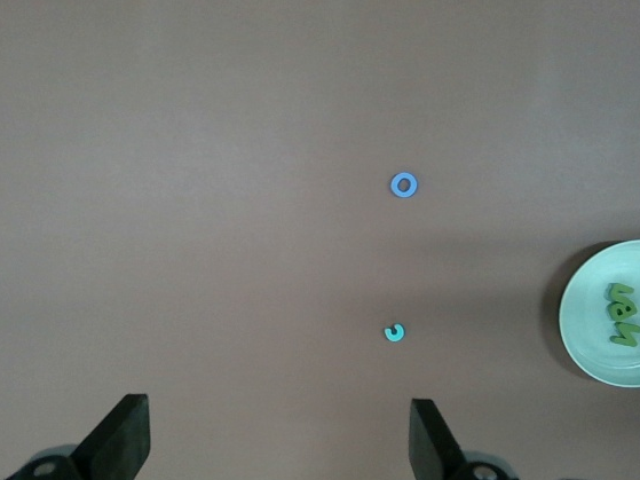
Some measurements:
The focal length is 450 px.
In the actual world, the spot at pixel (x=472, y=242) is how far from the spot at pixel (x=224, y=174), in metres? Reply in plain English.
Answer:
Taking depth into account, the spot at pixel (x=472, y=242) and the spot at pixel (x=224, y=174) are 0.349 m apart.
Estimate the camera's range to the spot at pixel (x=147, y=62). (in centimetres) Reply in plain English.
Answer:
In camera coordinates, the spot at pixel (x=147, y=62) has a depth of 59.5 cm.
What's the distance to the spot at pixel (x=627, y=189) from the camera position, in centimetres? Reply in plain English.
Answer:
In camera coordinates, the spot at pixel (x=627, y=189) has a depth of 59.6 cm.
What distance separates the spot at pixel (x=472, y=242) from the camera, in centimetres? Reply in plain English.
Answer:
The spot at pixel (x=472, y=242) sits 60.7 cm from the camera.
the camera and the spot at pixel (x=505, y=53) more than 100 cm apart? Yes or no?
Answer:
No
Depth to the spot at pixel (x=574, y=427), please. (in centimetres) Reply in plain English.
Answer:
Measured from the camera, the spot at pixel (x=574, y=427) is 62.7 cm away.
